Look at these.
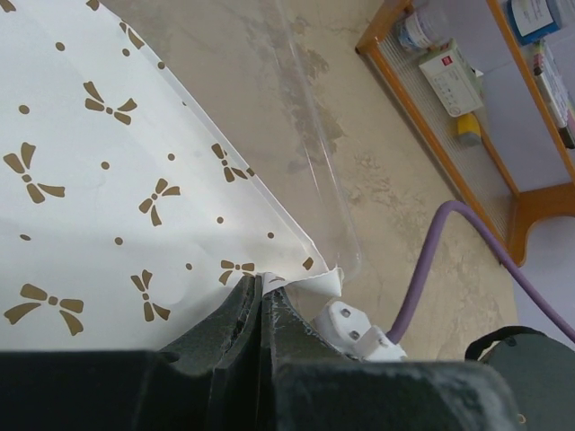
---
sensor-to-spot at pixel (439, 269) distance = 57 centimeters
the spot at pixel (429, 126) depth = 60 centimeters
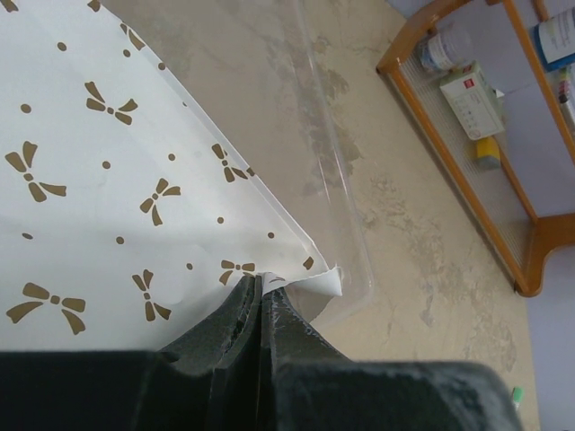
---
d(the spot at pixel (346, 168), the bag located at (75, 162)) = 31 centimeters
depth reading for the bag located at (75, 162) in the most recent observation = 18 centimeters
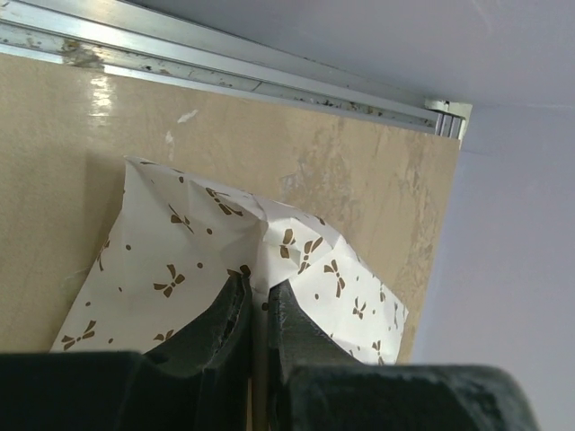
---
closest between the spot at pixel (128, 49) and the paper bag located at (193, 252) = the paper bag located at (193, 252)
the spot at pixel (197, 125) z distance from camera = 23 centimeters
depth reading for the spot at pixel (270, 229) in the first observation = 17 centimeters
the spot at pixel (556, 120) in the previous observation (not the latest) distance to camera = 50 centimeters
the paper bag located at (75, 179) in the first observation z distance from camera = 17 centimeters
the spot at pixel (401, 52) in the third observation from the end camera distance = 59 centimeters
